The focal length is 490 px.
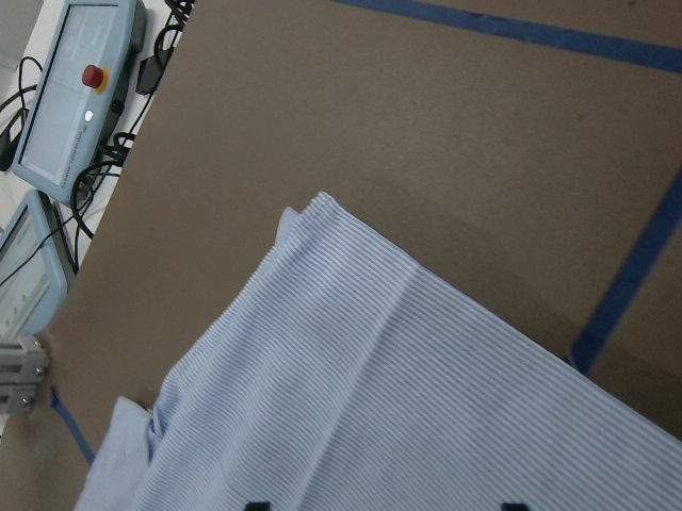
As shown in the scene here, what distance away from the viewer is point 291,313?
0.294 metres

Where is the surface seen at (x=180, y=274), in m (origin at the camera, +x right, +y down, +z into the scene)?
(-0.123, 0.015, 0.376)

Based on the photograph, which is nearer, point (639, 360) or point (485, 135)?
point (639, 360)

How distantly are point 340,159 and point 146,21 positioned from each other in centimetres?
52.5

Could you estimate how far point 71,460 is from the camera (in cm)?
41.4

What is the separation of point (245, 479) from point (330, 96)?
24.4 centimetres

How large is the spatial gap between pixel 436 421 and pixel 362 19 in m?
0.245

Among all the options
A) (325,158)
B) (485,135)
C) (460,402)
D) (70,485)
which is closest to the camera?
(460,402)

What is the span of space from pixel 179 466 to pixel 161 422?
37 mm

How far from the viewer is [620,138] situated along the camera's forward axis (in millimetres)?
215

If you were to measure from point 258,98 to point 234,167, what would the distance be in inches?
2.09

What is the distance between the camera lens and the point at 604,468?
191 millimetres

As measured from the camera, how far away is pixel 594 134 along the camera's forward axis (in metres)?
0.222

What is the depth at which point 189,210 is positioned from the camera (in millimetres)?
383

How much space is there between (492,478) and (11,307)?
0.726 metres

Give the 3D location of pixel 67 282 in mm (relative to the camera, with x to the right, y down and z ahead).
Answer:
(-354, 37, 635)

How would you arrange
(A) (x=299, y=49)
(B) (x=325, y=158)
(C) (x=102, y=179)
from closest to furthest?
(B) (x=325, y=158), (A) (x=299, y=49), (C) (x=102, y=179)

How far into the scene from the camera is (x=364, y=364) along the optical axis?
10.10 inches

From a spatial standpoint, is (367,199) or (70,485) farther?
(70,485)

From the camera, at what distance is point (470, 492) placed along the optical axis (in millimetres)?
215

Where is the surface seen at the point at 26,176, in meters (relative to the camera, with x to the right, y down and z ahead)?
(-0.480, -0.118, 0.746)

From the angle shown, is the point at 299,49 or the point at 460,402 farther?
the point at 299,49

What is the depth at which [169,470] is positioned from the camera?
0.335 metres
